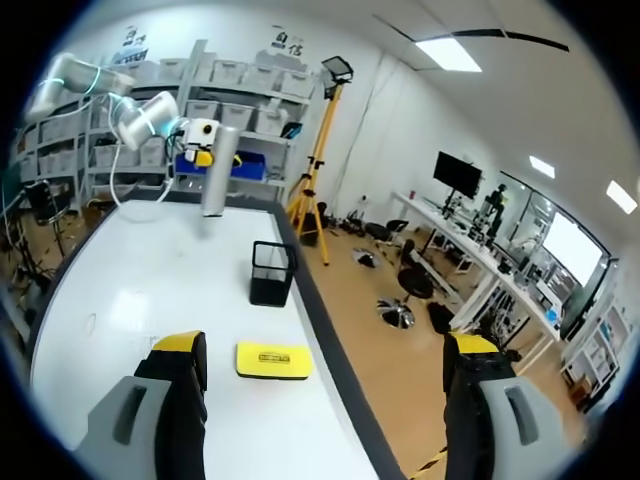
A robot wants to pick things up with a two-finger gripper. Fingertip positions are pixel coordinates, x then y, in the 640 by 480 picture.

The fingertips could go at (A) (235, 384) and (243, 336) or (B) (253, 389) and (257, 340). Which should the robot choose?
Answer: B

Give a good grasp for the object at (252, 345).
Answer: [[282, 342], [287, 392]]

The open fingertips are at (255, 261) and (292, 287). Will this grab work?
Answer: No

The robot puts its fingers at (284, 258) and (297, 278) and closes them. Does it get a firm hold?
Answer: No

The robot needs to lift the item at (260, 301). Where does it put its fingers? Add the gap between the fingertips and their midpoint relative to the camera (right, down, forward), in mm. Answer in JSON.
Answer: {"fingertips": [[248, 268], [297, 278]], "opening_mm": 90, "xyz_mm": [-93, 52, 364]}

